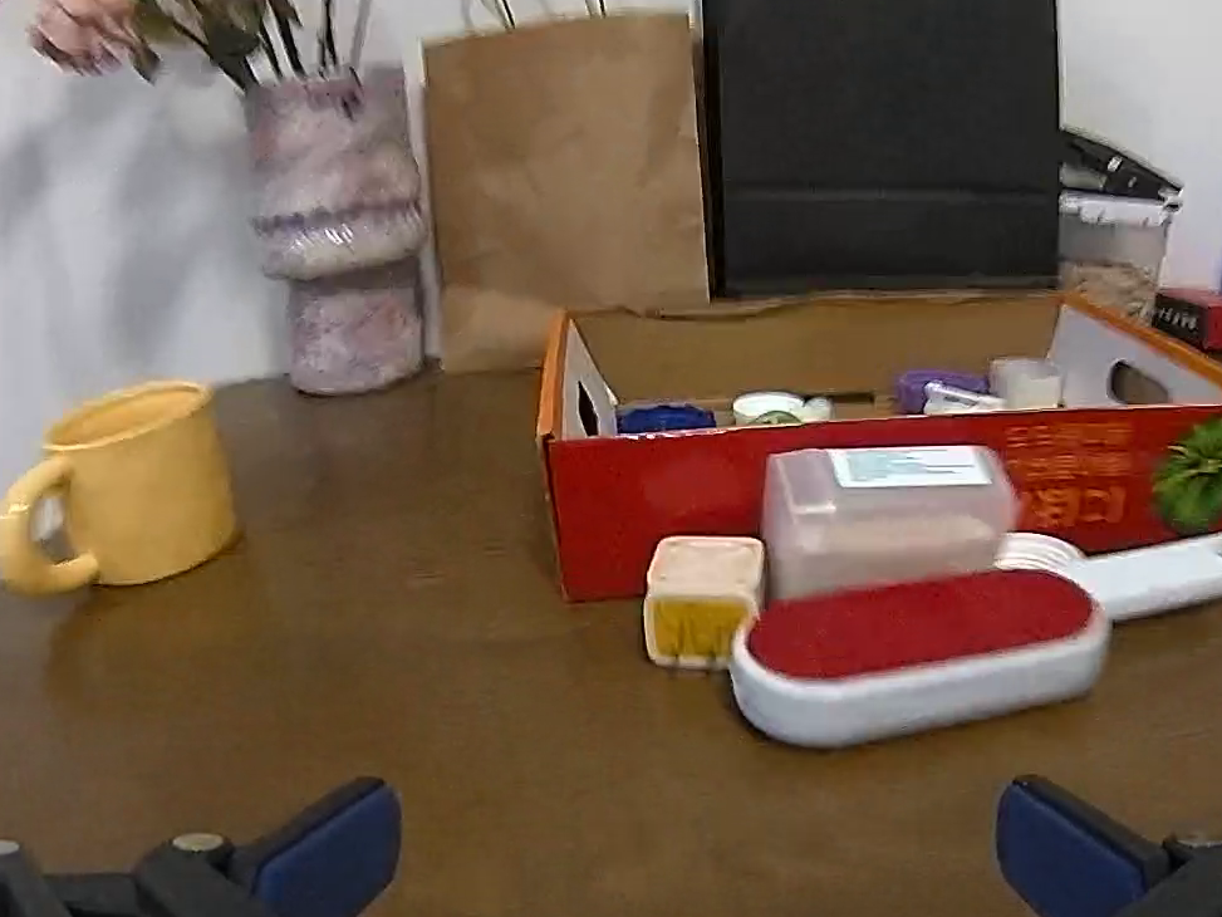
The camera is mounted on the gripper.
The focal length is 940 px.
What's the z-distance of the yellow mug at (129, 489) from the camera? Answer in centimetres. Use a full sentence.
Relative to the camera, the yellow mug at (129, 489) sits at a depth of 38.2 centimetres.

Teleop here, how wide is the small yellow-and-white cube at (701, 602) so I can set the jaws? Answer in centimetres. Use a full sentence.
Measured across, the small yellow-and-white cube at (701, 602) comes to 3.9 centimetres.

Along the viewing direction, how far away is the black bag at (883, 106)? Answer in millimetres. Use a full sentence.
Relative to the camera, the black bag at (883, 106) sits at a depth of 595 millimetres.

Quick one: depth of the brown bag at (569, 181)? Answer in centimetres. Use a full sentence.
The brown bag at (569, 181) is at a depth of 64.3 centimetres.

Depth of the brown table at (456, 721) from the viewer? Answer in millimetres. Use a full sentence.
The distance from the camera to the brown table at (456, 721) is 308 millimetres.

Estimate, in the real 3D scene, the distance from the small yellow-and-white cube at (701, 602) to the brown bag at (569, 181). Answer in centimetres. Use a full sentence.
The Euclidean distance from the small yellow-and-white cube at (701, 602) to the brown bag at (569, 181) measures 44.6 centimetres.

